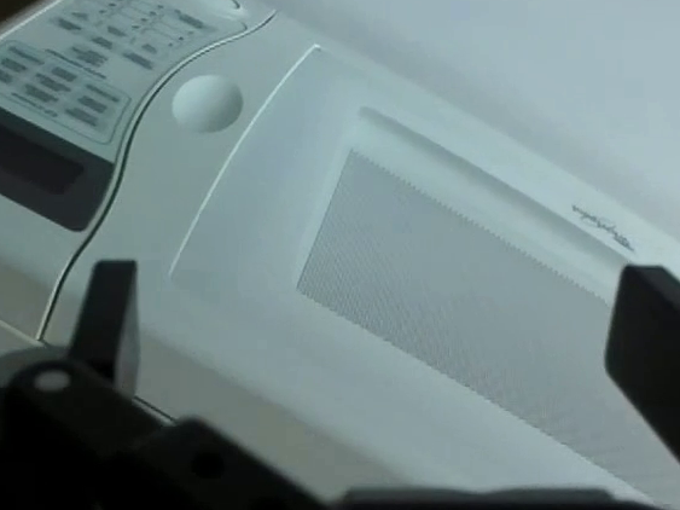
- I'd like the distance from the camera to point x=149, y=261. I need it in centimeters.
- It's about 30.4 centimeters away.
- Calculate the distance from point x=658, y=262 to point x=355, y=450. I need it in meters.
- About 0.307 meters apart.
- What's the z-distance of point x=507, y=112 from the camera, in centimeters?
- Its depth is about 54.9 centimeters.
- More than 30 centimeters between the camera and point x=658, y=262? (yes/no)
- Yes.
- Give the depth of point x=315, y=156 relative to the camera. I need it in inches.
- Roughly 16.9 inches.
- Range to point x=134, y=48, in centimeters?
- Roughly 41.1 centimeters.
